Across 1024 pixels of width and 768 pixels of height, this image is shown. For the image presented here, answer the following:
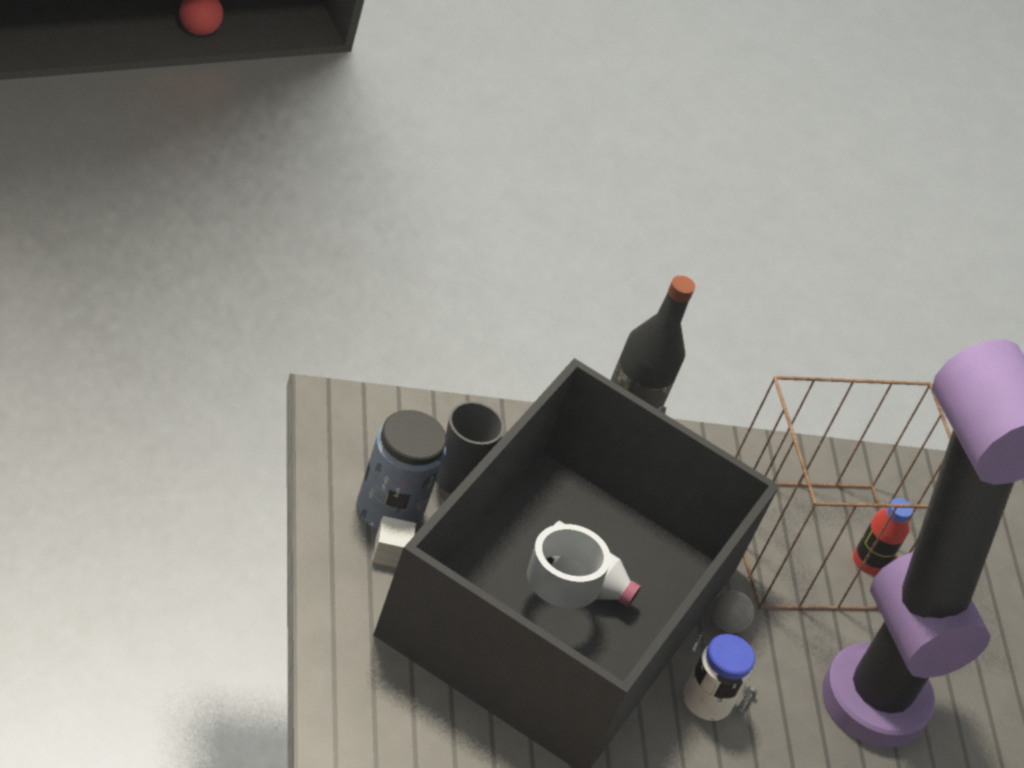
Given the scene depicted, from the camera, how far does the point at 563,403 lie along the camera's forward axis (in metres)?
2.959

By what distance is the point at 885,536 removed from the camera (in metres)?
2.977

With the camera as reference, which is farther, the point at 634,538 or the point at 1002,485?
the point at 634,538

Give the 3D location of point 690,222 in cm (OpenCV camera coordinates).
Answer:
(33.7, -30.5, 442.5)

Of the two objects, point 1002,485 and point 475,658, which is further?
point 475,658

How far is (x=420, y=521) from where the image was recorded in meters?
2.889

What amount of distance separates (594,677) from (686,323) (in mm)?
1704

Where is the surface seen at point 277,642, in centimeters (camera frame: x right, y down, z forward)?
(-35.4, 39.0, 354.2)

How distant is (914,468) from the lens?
3.182m

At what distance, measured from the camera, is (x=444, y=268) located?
13.700 ft

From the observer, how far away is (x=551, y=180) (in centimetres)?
440.6

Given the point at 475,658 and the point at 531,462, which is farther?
the point at 531,462

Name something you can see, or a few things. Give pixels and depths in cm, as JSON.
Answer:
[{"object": "block", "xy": [392, 540], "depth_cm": 281.9}, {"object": "bottle", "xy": [886, 540], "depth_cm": 298.1}]

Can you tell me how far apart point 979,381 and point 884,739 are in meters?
0.588

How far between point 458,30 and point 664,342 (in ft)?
6.150

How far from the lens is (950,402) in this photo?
2.455m

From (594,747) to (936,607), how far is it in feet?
1.385

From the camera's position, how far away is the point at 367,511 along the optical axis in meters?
2.862
